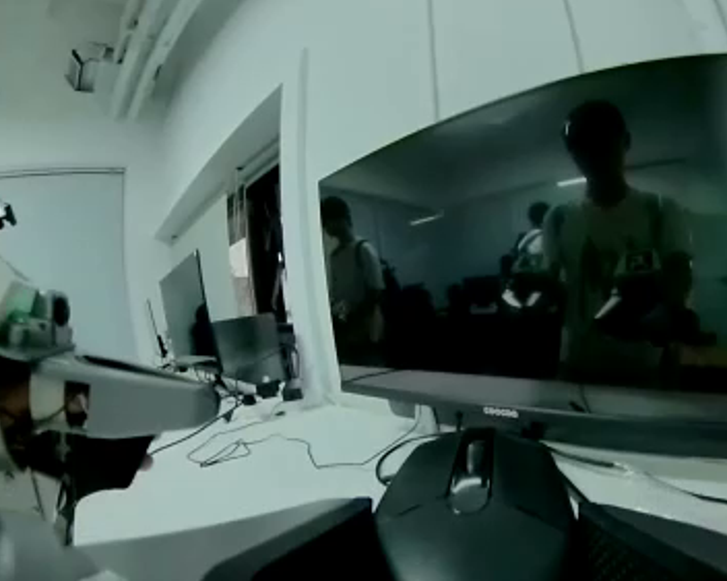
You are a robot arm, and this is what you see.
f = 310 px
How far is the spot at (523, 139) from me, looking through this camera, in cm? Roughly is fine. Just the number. 28
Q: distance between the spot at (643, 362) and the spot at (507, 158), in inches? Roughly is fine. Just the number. 10
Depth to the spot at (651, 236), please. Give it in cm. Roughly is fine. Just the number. 19
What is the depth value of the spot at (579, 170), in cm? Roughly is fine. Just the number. 24
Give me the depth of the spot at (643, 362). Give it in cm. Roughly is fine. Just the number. 20
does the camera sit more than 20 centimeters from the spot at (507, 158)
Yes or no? Yes.
